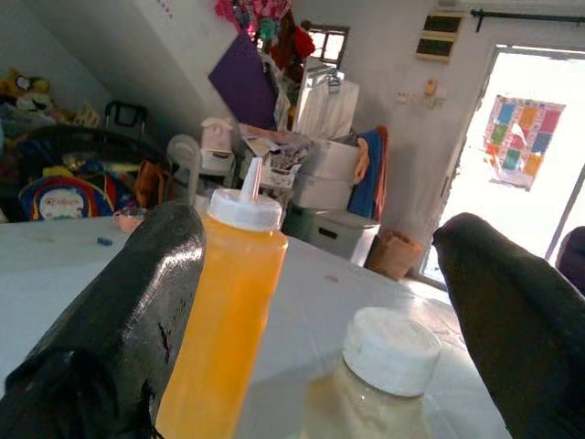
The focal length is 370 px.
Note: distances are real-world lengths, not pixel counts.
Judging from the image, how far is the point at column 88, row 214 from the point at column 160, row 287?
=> about 150.4 cm
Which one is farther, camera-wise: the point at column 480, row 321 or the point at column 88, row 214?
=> the point at column 88, row 214
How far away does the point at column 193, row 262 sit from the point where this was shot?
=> about 8.7 cm
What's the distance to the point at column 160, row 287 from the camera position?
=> about 6.8 cm
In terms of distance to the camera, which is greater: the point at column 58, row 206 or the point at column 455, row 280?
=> the point at column 58, row 206
